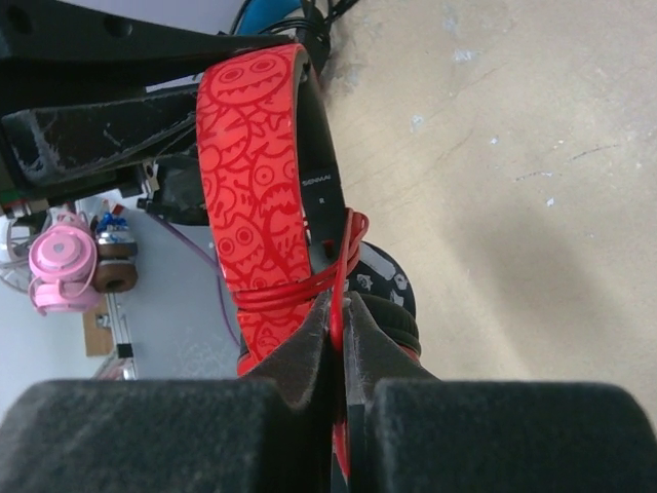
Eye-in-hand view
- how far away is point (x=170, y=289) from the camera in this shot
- approx. 75.9 centimeters
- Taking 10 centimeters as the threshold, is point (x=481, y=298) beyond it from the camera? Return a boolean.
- true
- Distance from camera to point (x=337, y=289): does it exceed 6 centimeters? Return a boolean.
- true
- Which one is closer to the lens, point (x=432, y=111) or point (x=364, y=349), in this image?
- point (x=364, y=349)
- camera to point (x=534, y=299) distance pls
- approx. 33.0 centimeters
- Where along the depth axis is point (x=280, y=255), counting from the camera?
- approx. 14.7 centimeters
